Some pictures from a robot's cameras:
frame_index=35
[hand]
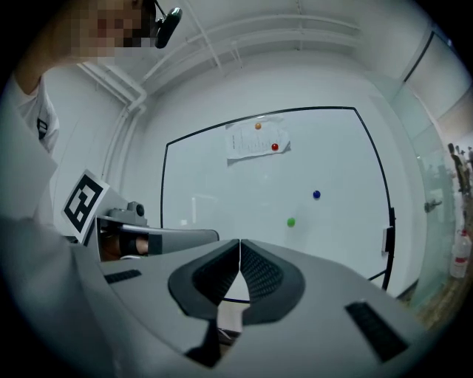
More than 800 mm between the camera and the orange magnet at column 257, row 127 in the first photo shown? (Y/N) N.
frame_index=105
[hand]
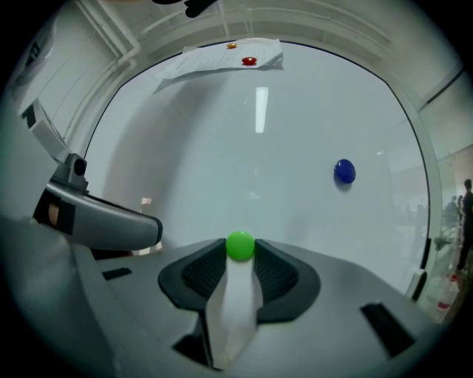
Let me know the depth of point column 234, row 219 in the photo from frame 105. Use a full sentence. Point column 234, row 219 in the photo from frame 105 lies at roughly 113 mm from the camera.
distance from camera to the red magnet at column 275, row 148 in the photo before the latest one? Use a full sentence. Seen from the camera, the red magnet at column 275, row 148 in the photo before the latest one lies at a depth of 459 mm.
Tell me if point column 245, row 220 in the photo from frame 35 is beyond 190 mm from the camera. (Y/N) Y.
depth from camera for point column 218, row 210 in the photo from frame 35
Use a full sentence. The depth of point column 218, row 210 in the photo from frame 35 is 480 mm.
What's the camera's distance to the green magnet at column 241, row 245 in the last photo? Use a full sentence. The distance from the camera to the green magnet at column 241, row 245 in the last photo is 108 mm.
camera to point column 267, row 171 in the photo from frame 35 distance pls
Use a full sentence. From the lens, point column 267, row 171 in the photo from frame 35 is about 455 mm away.
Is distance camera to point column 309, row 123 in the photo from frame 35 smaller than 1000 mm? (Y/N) Y.
